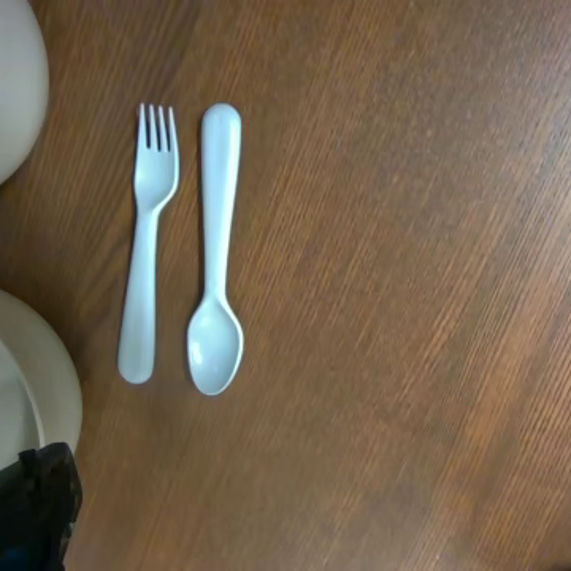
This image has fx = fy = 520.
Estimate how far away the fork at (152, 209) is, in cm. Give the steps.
True span ≈ 16.0 cm
Endpoints: (138, 383), (161, 106)
Span in pixels = √((161 - 138)² + (383 - 106)²) = 278 px
Distance from the camera = focal length × true span / span in pixels = 520 × 16.0 / 278 = 29.9 cm
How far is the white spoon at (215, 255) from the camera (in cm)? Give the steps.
True span ≈ 16.2 cm
Endpoints: (215, 105), (215, 394)
Span in pixels = 394 - 105 = 289 px
Distance from the camera = focal length × true span / span in pixels = 520 × 16.2 / 289 = 29.1 cm
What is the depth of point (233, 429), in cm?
31.2
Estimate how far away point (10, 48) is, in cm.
22.9
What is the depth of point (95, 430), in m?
0.325
